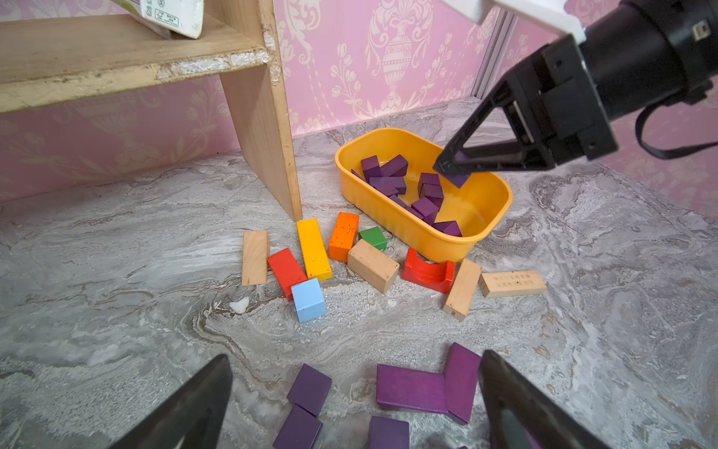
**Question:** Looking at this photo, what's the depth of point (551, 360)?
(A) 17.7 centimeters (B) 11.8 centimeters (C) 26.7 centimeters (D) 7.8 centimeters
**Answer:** C

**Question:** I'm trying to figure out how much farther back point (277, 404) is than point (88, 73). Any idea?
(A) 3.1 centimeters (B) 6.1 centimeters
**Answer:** B

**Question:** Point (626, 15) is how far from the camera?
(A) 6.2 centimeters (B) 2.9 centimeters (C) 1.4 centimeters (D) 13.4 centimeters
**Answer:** D

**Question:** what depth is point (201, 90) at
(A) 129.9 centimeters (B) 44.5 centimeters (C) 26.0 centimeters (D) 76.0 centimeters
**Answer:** B

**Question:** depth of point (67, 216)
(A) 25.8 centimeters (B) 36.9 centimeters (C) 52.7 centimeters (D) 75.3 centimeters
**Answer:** B

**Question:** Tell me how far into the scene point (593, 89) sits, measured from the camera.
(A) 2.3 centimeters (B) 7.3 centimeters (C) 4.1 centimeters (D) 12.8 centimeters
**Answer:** D

